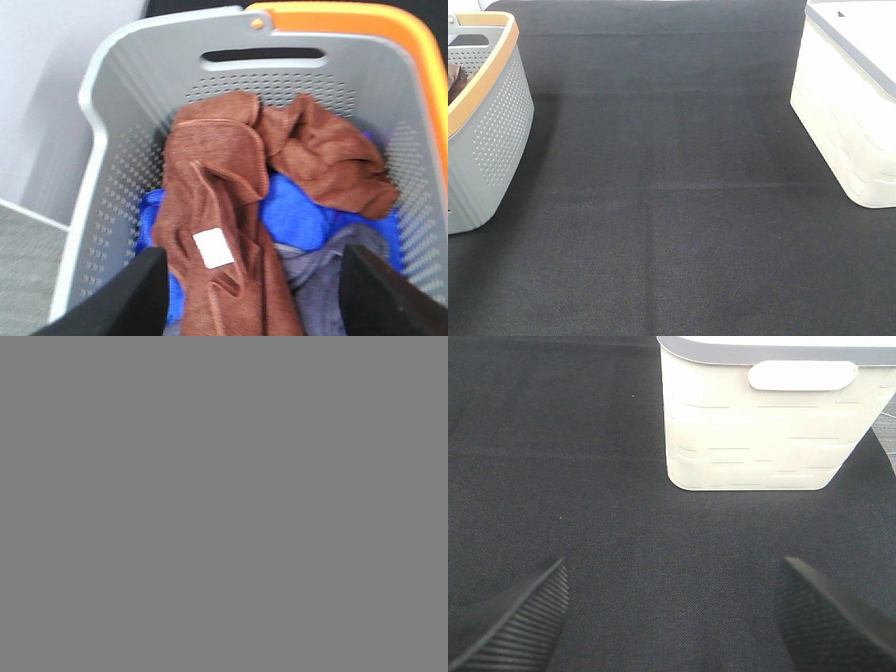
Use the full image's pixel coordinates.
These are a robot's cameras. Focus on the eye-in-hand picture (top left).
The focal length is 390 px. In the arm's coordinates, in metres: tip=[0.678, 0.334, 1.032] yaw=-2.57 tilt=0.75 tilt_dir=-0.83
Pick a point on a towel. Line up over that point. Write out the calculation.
Towel: pixel (213, 197)
Where the gripper would land: (286, 304)
Error right in the image ≈ -0.044 m
Error up in the image ≈ 0.065 m
Image right, in the arm's axes = (cos(yaw), sin(yaw)) = (cos(-2.57), sin(-2.57)) = (-0.841, -0.541)
Image up, in the arm's axes = (-sin(yaw), cos(yaw)) = (0.541, -0.841)
Move = error right × image right + error up × image up = -0.044 × (-0.841, -0.541) + 0.065 × (0.541, -0.841) = (0.072, -0.031) m
Target = tip + move = (0.678, 0.334) + (0.072, -0.031) = (0.750, 0.303) m
Length of the move = √(0.072² + (-0.031)²) = 0.078 m
Lined up before the move (within 0.02 m)? 0.078 ≥ 0.02, so no
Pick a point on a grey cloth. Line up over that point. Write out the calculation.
Grey cloth: pixel (320, 275)
Where the gripper would land: (286, 304)
Error right in the image ≈ 0.029 m
Error up in the image ≈ 0.024 m
Image right, in the arm's axes = (cos(yaw), sin(yaw)) = (cos(-2.57), sin(-2.57)) = (-0.841, -0.541)
Image up, in the arm's axes = (-sin(yaw), cos(yaw)) = (0.541, -0.841)
Move = error right × image right + error up × image up = 0.029 × (-0.841, -0.541) + 0.024 × (0.541, -0.841) = (-0.011, -0.036) m
Target = tip + move = (0.678, 0.334) + (-0.011, -0.036) = (0.667, 0.298) m
Length of the move = √((-0.011)² + (-0.036)²) = 0.038 m
Lined up before the move (within 0.02 m)? 0.038 ≥ 0.02, so no
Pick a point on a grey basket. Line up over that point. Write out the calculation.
Grey basket: pixel (95, 125)
Where the gripper would land: (286, 304)
Error right in the image ≈ -0.144 m
Error up in the image ≈ 0.132 m
Image right, in the arm's axes = (cos(yaw), sin(yaw)) = (cos(-2.57), sin(-2.57)) = (-0.841, -0.541)
Image up, in the arm's axes = (-sin(yaw), cos(yaw)) = (0.541, -0.841)
Move = error right × image right + error up × image up = -0.144 × (-0.841, -0.541) + 0.132 × (0.541, -0.841) = (0.193, -0.033) m
Target = tip + move = (0.678, 0.334) + (0.193, -0.033) = (0.871, 0.301) m
Length of the move = √(0.193² + (-0.033)²) = 0.196 m
Lined up before the move (within 0.02 m)? 0.196 ≥ 0.02, so no
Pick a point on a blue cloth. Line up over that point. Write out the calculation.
Blue cloth: pixel (296, 213)
Where the gripper would land: (286, 304)
Error right in the image ≈ 0.010 m
Error up in the image ≈ 0.082 m
Image right, in the arm's axes = (cos(yaw), sin(yaw)) = (cos(-2.57), sin(-2.57)) = (-0.841, -0.541)
Image up, in the arm's axes = (-sin(yaw), cos(yaw)) = (0.541, -0.841)
Move = error right × image right + error up × image up = 0.010 × (-0.841, -0.541) + 0.082 × (0.541, -0.841) = (0.036, -0.074) m
Target = tip + move = (0.678, 0.334) + (0.036, -0.074) = (0.714, 0.260) m
Length of the move = √(0.036² + (-0.074)²) = 0.082 m
Lined up before the move (within 0.02 m)? 0.082 ≥ 0.02, so no
